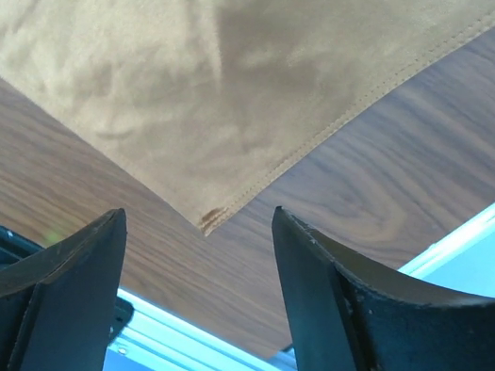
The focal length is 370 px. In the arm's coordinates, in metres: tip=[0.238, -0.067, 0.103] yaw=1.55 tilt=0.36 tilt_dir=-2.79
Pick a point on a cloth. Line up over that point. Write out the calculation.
Cloth: at (204, 61)
Going straight down, the gripper lands at: (220, 120)
Offset right in the picture ≈ -0.011 m
Offset up in the picture ≈ 0.037 m
Picture right, in the arm's axes = (cos(yaw), sin(yaw)) = (cos(1.55), sin(1.55)) = (0.021, 1.000)
Picture up, in the arm's axes = (-sin(yaw), cos(yaw)) = (-1.000, 0.021)
Move = offset right × picture right + offset up × picture up = -0.011 × (0.021, 1.000) + 0.037 × (-1.000, 0.021) = (-0.037, -0.010) m
Goal = tip + move = (0.238, -0.067) + (-0.037, -0.010) = (0.201, -0.077) m
Length of the move = √((-0.037)² + (-0.010)²) = 0.038 m
Already lined up (within 0.02 m)? 0.038 ≥ 0.02, so no
